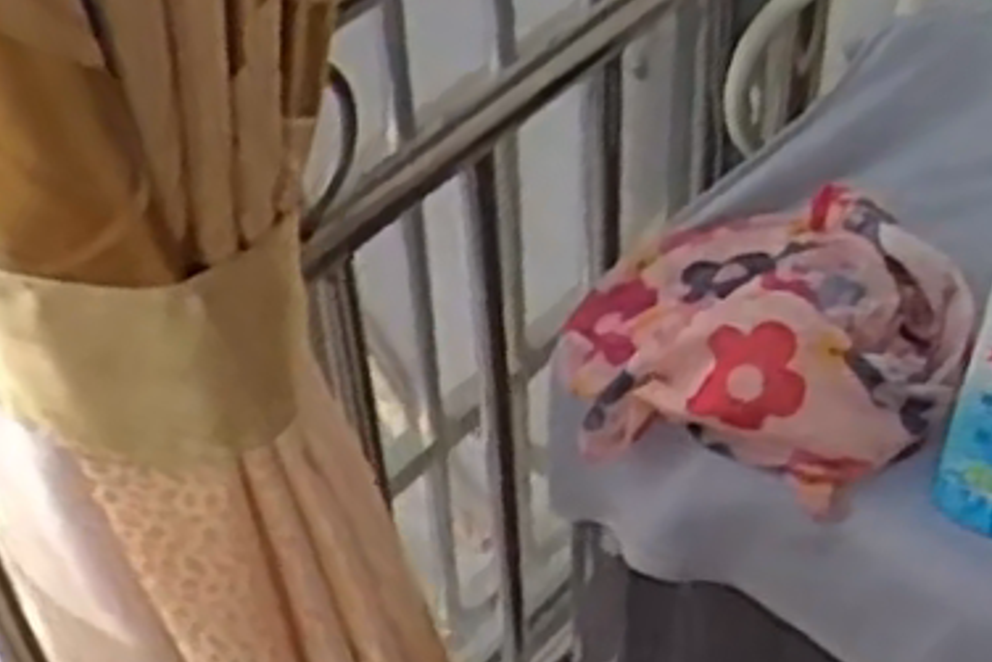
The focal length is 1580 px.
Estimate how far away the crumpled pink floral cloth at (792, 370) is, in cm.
76.8
